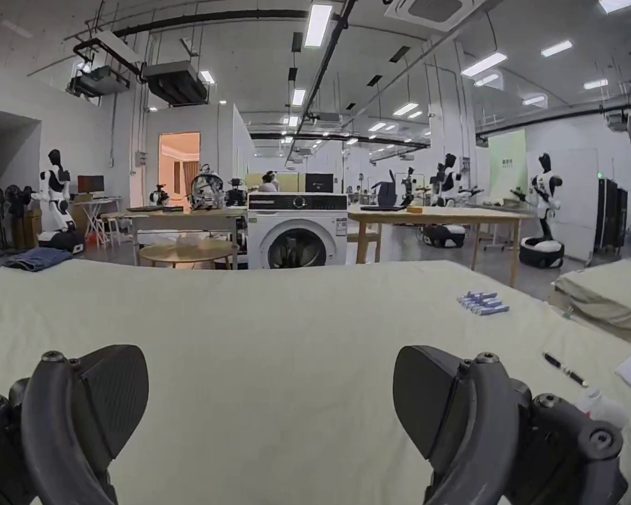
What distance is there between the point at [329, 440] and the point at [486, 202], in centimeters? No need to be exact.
Approx. 521 centimeters
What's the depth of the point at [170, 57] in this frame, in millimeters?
Approx. 5191 millimeters
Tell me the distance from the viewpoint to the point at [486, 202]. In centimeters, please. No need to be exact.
Approx. 424 centimeters
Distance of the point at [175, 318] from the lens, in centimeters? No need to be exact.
Approx. 56 centimeters
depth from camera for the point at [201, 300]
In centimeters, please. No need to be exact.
Approx. 68 centimeters
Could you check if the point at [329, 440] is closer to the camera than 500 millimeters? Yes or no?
Yes
